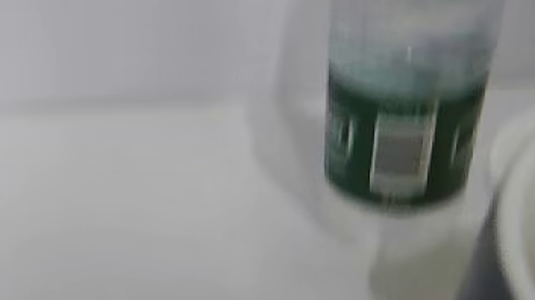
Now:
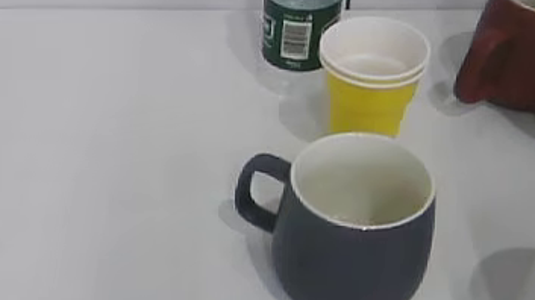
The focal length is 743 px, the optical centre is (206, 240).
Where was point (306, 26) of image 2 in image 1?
[426, 126]
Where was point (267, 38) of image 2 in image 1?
[338, 153]
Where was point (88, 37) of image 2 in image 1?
[19, 158]
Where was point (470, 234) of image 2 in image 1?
out of view
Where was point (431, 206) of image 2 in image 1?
out of view
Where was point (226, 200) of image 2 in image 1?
out of view
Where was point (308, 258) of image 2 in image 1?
out of view
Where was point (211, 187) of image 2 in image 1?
out of view
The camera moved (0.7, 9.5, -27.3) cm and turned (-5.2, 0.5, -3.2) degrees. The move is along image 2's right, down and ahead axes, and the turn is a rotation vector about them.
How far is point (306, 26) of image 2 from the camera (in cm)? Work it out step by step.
Same point in image 1: (426, 126)
Lens distortion: small
Without the rotation = (426, 126) rotated by (5.2, -0.5, 3.2) degrees = (431, 69)
Shift in x = 431 - 306 = 125 px
Pixels from centre = 431 - 206 = 225 px
Depth = (focal length * move right - pixels from centre * move ahead) / shift = (743 * 0.7 - 225 * (-27.3)) / 125 = (520.1 - (-6142.5)) / 125 = 6662.6 / 125 = 53.3 cm
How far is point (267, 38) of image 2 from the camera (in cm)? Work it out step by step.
Same point in image 1: (338, 153)
Lens distortion: small
Without the rotation = (338, 153) rotated by (5.2, -0.5, 3.2) degrees = (340, 91)
Shift in x = 340 - 267 = 73 px
Pixels from centre = 340 - 206 = 134 px
Depth = (focal length * move right - pixels from centre * move ahead) / shift = (743 * 0.7 - 134 * (-27.3)) / 73 = (520.1 - (-3658.2)) / 73 = 4178.3 / 73 = 57.2 cm
